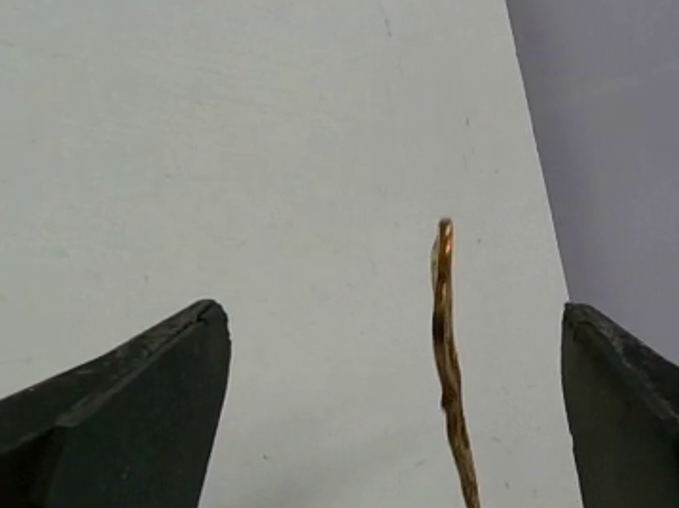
Does point (131, 224) lie beyond 200 millimetres of the camera? Answer: yes
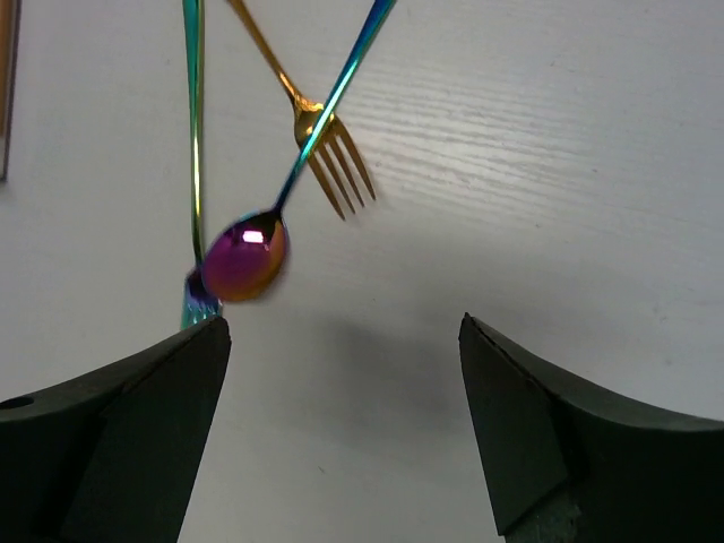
Does point (601, 275) lie beyond 110 millimetres of the camera? Answer: yes
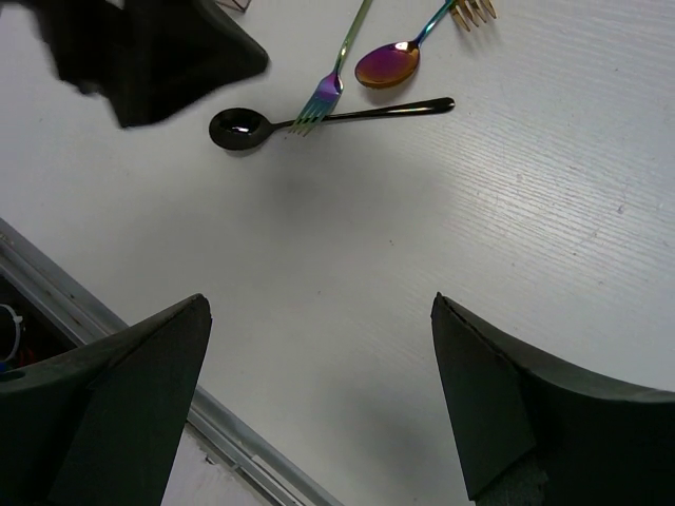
Does point (327, 428) lie beyond 200 millimetres of the camera? Answer: yes
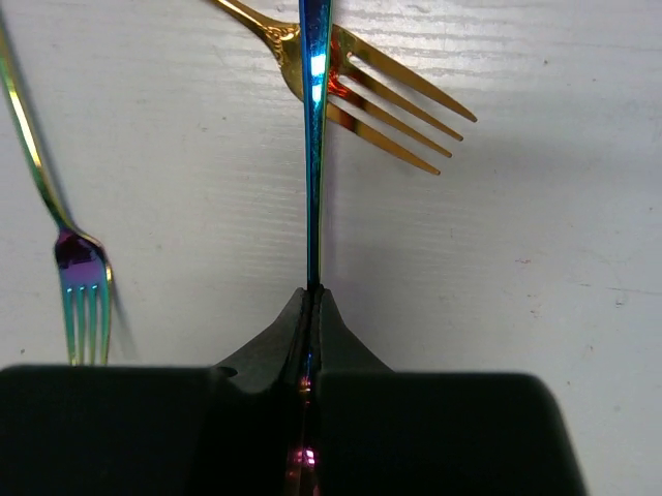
Does point (552, 357) lie beyond 90 millimetres of the camera? Answer: yes
